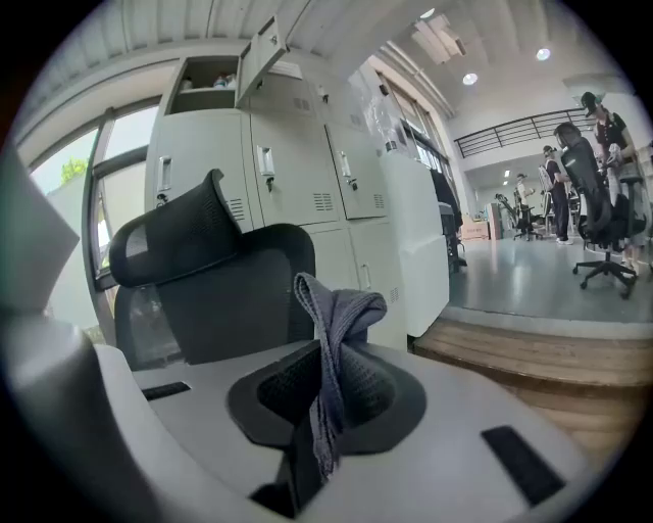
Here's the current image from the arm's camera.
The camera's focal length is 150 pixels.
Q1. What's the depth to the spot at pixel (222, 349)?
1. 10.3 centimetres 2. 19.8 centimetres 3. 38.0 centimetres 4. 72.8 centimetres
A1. 2

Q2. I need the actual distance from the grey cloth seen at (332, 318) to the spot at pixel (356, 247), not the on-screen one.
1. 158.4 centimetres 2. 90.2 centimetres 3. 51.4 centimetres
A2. 3

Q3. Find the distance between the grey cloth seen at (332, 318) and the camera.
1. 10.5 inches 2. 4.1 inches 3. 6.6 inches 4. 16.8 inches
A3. 2

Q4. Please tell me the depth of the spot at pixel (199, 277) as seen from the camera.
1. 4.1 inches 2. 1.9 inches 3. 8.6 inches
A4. 3

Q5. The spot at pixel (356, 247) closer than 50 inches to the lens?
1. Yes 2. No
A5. 1

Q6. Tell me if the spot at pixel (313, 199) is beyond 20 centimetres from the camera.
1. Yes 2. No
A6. 1

